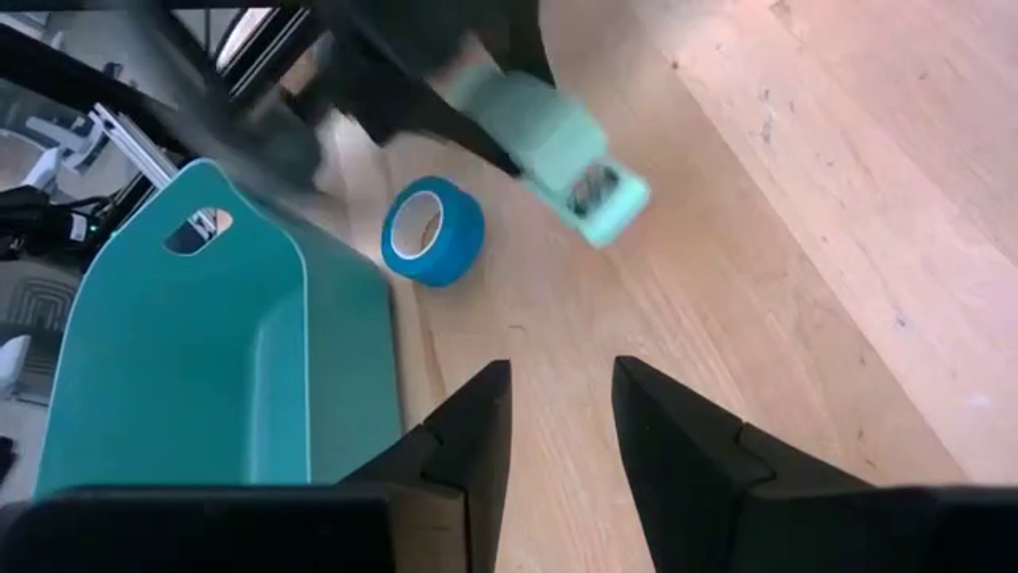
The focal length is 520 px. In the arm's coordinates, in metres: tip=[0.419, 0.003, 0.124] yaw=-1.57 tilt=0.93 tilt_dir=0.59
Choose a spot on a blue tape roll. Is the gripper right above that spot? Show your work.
Blue tape roll: at (430, 234)
Spot straight below the gripper: (725, 430)
Offset right in the image ~ -0.147 m
Offset up in the image ~ 0.119 m
Image right, in the arm's axes = (cos(yaw), sin(yaw)) = (cos(-1.57), sin(-1.57)) = (0.001, -1.000)
Image up, in the arm's axes = (-sin(yaw), cos(yaw)) = (1.000, 0.001)
Move = offset right * image right + offset up * image up = -0.147 * (0.001, -1.000) + 0.119 * (1.000, 0.001) = (0.119, 0.147) m
New position = tip + move = (0.419, 0.003) + (0.119, 0.147) = (0.538, 0.150) m
Length of the move = sqrt(0.119**2 + 0.147**2) = 0.189 m
Lined up (within 0.02 m)? 0.189 >= 0.02, so no
